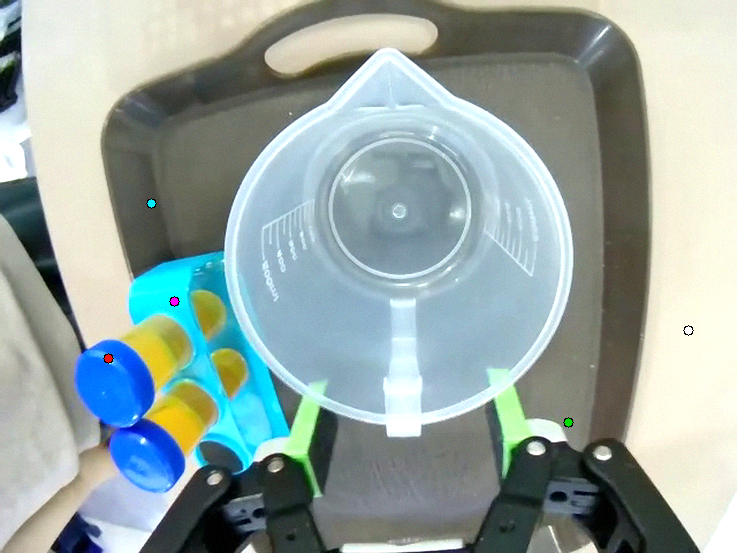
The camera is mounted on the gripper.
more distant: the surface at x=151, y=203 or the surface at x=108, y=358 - The surface at x=151, y=203
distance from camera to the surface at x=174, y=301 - 18.1 centimetres
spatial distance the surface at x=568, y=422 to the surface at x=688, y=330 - 10.9 centimetres
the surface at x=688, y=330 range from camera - 23.4 centimetres
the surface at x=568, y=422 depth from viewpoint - 25.7 centimetres
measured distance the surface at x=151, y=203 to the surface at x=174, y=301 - 7.3 centimetres
